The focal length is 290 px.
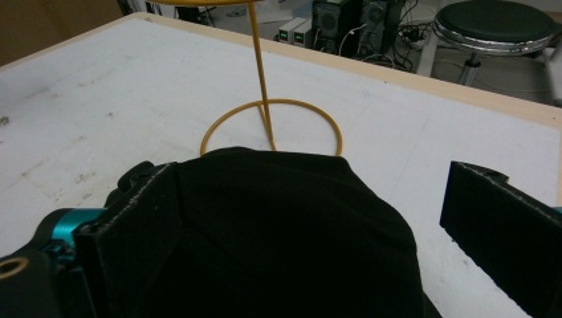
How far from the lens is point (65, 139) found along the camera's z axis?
36.2cm

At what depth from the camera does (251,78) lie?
1.415 ft

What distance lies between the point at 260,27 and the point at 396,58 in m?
1.08

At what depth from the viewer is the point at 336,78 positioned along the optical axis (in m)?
0.41

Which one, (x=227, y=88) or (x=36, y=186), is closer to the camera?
(x=36, y=186)

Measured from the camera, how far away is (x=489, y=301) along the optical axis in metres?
0.20

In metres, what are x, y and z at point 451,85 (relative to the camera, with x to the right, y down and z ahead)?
(0.240, -0.103, 0.403)

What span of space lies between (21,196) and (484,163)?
475mm

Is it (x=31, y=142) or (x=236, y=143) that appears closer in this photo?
(x=236, y=143)

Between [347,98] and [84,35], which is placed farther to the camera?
[84,35]

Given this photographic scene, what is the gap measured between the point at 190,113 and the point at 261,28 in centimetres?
205.0

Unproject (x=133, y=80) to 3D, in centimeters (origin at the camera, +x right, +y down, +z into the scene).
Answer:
(-23.5, -12.5, 45.7)

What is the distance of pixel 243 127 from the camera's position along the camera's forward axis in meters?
0.35

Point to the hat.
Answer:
(285, 224)

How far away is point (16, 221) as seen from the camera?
27.7cm

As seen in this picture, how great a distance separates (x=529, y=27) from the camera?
81.2 centimetres

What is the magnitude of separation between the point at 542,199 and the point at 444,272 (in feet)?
0.41

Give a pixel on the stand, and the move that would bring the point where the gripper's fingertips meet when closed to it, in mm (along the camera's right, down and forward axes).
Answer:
[261,78], offset (-26, -81, 156)

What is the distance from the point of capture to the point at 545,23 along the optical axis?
0.82m
